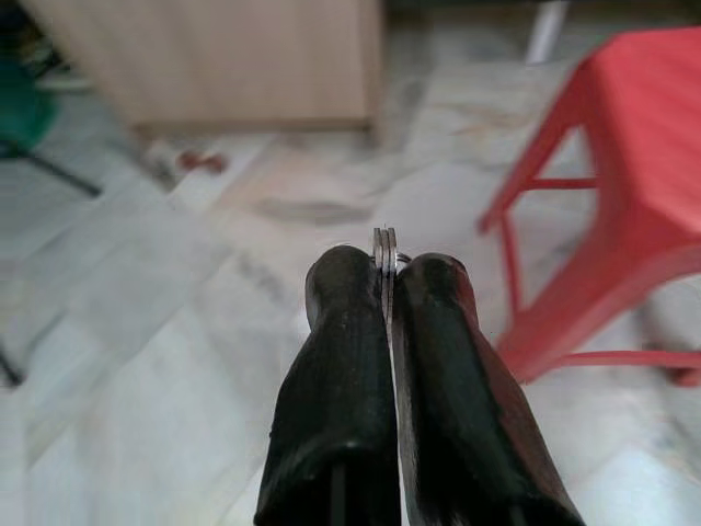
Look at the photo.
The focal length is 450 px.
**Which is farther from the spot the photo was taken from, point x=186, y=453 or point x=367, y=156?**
Point x=367, y=156

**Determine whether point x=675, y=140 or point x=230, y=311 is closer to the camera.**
Point x=675, y=140

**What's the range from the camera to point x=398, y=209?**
0.945 m

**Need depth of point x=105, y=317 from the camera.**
0.907 m

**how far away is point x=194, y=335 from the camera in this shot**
0.874 m

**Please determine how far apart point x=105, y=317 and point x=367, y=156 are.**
0.659 m

